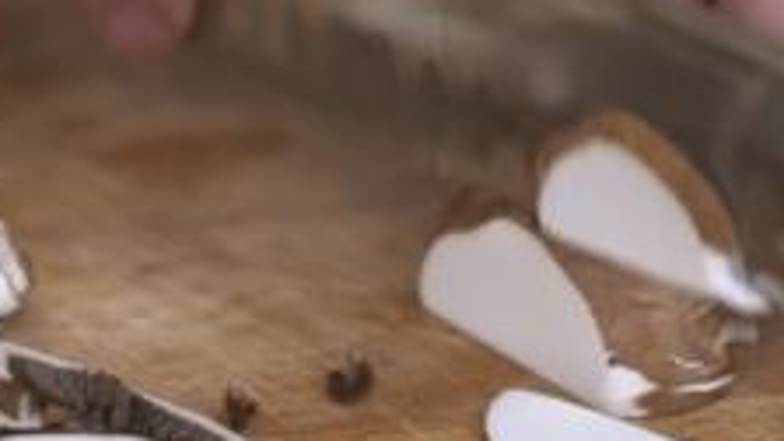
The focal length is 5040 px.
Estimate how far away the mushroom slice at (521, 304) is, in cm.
78.5
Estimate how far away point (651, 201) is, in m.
0.792
